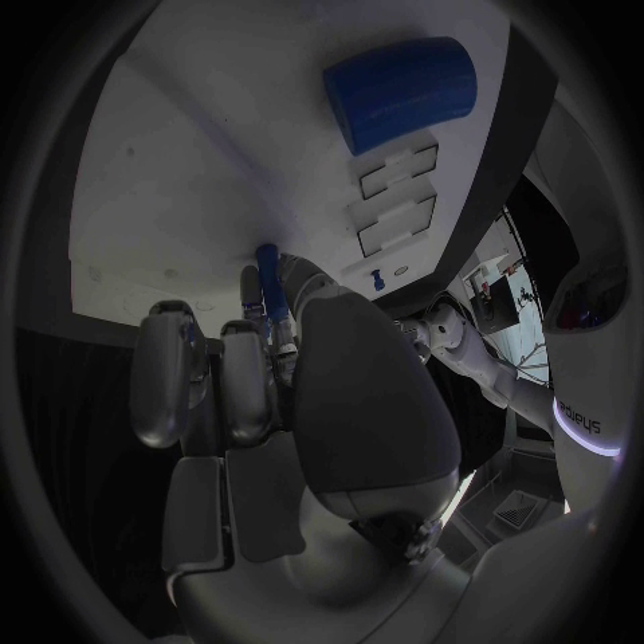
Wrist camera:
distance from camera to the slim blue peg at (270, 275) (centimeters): 11.8
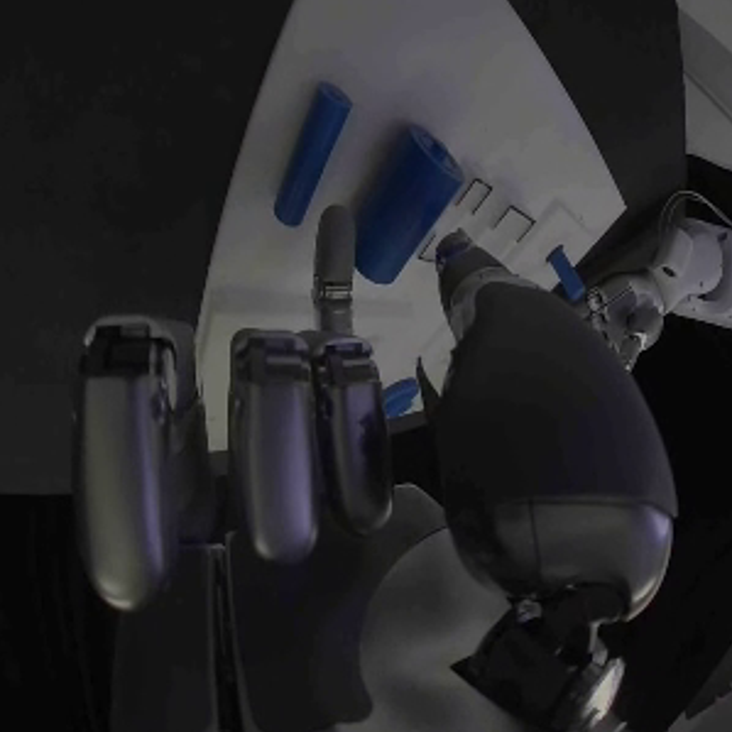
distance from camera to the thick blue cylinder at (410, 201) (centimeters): 12.7
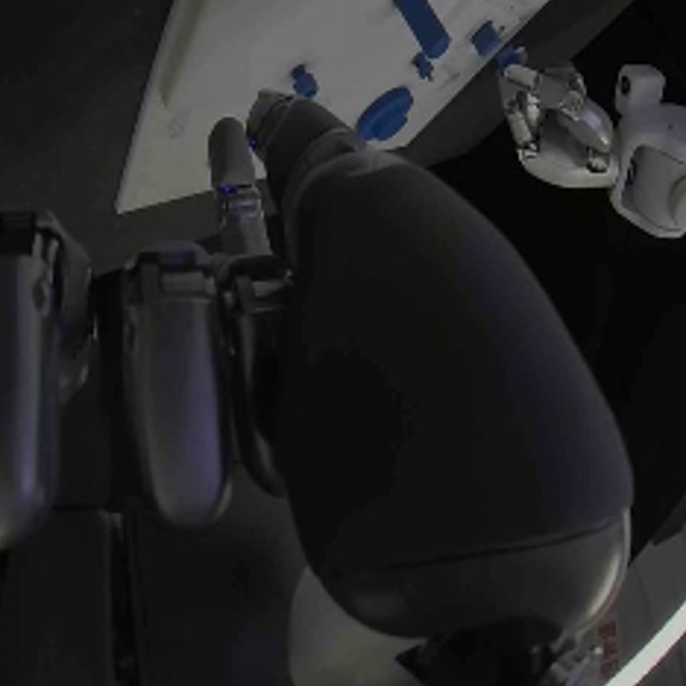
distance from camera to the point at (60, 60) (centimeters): 11.5
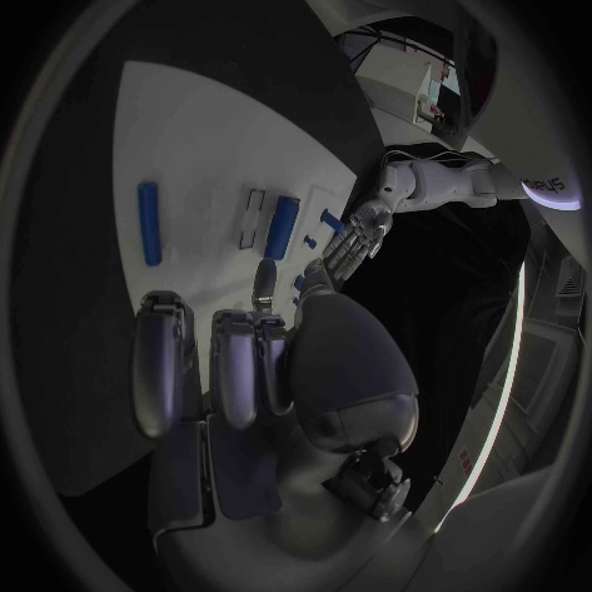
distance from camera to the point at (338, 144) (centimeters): 21.5
